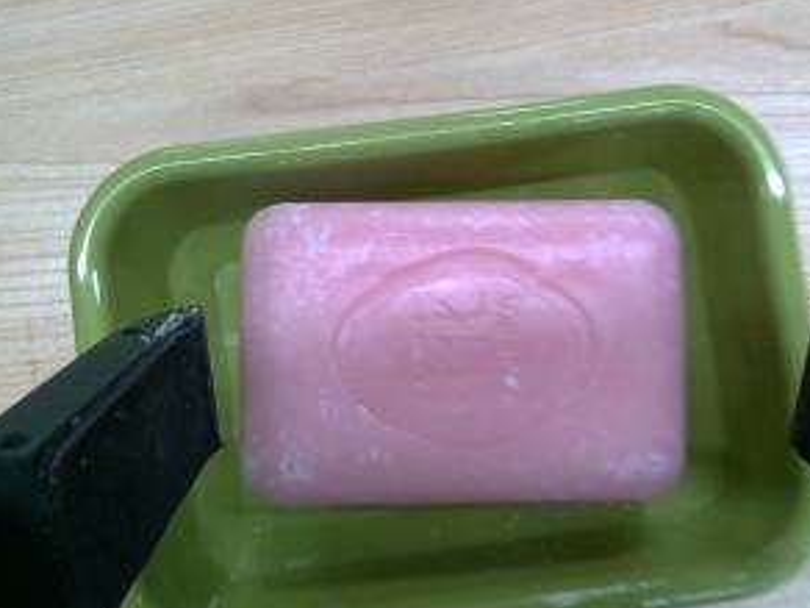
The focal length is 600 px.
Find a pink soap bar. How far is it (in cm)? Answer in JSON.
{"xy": [464, 351], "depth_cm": 10.0}
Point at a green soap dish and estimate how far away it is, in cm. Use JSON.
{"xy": [131, 223], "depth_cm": 11.1}
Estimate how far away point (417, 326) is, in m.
0.101
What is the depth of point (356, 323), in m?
0.101
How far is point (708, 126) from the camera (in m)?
0.107
